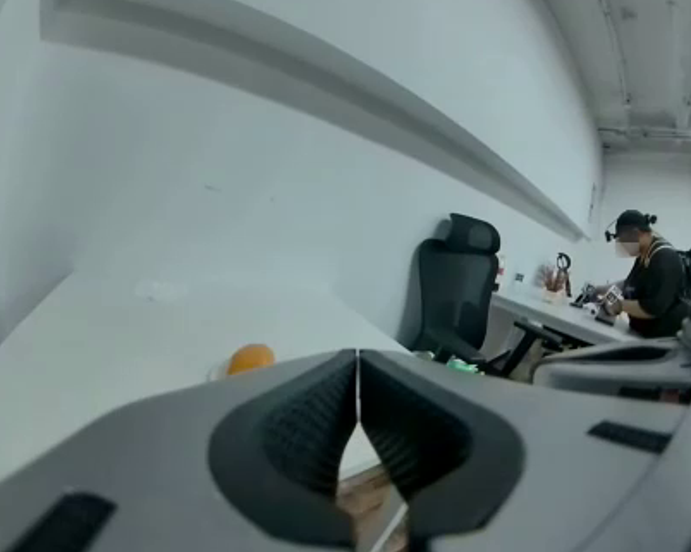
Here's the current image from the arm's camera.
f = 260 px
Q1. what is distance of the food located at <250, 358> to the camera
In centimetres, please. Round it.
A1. 37

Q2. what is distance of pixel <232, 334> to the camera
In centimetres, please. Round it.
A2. 53

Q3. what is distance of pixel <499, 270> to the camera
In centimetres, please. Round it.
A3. 153

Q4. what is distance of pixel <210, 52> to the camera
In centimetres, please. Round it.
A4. 48

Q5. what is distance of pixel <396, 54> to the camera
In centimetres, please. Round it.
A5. 58

